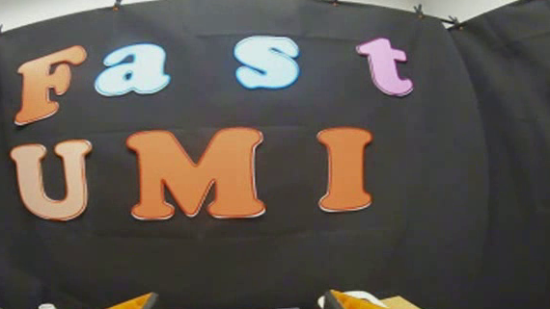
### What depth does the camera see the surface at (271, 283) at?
88.0 centimetres

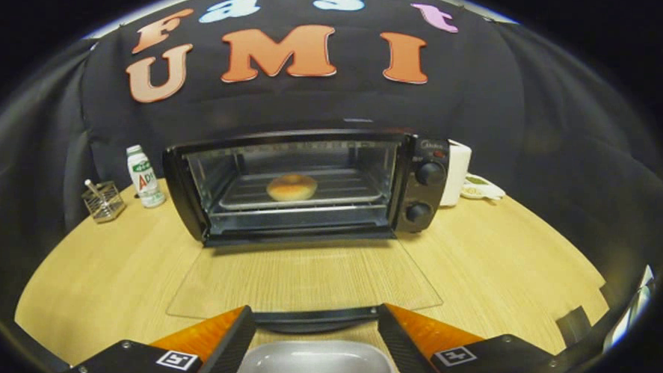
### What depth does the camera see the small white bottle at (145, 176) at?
49.3 centimetres

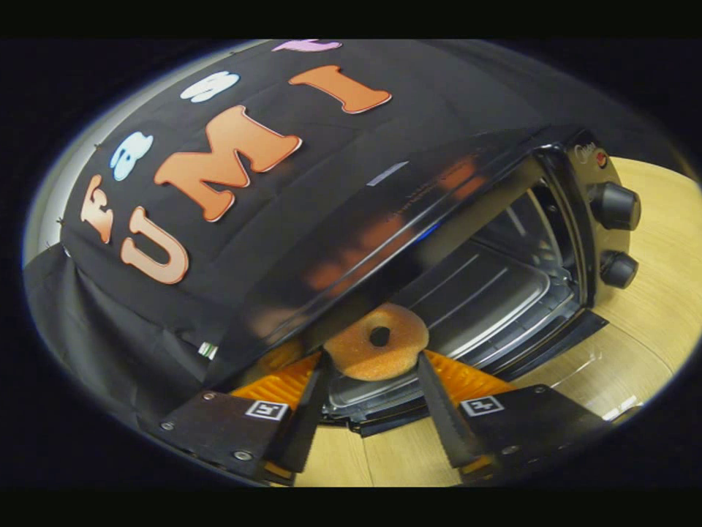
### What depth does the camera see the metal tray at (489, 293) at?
20.7 centimetres

